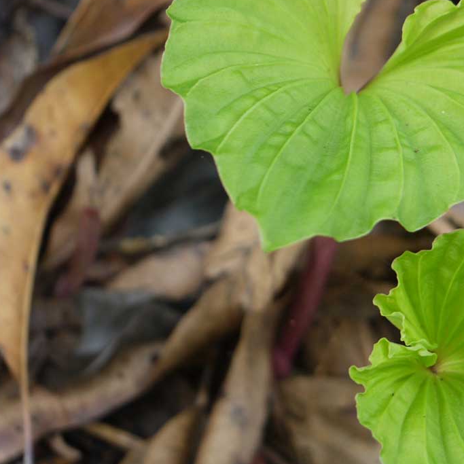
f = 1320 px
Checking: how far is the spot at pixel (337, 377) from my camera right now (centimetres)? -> approximately 32.8cm
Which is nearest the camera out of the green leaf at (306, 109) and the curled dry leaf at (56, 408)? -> the green leaf
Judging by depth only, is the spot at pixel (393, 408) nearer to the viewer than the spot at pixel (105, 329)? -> yes
